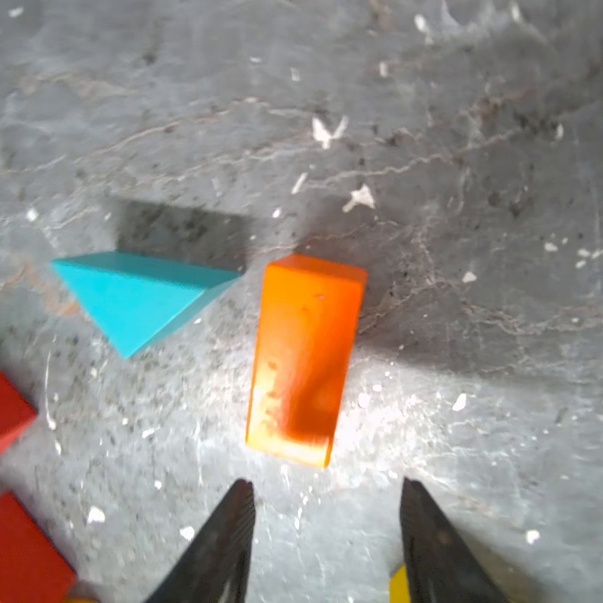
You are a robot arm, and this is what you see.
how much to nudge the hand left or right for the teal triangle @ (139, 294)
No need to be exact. Left by 6 centimeters.
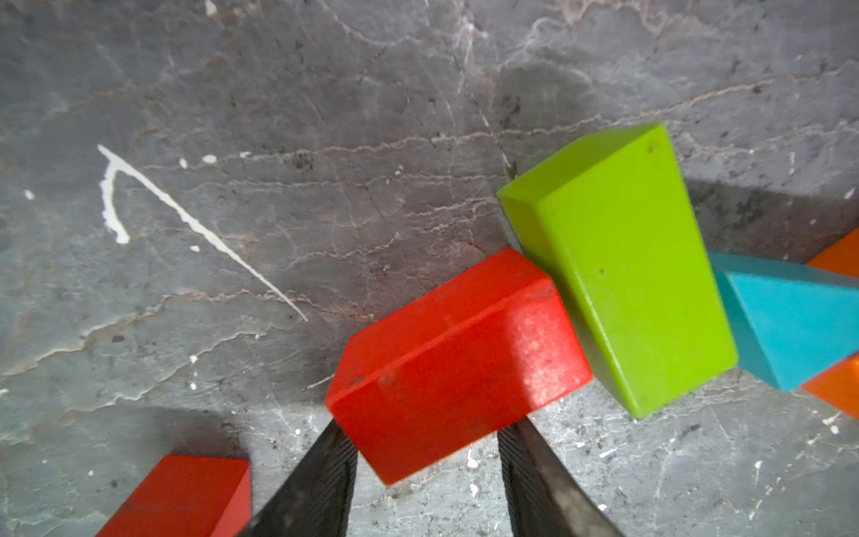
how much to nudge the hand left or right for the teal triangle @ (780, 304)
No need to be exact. Right by 8 centimeters.
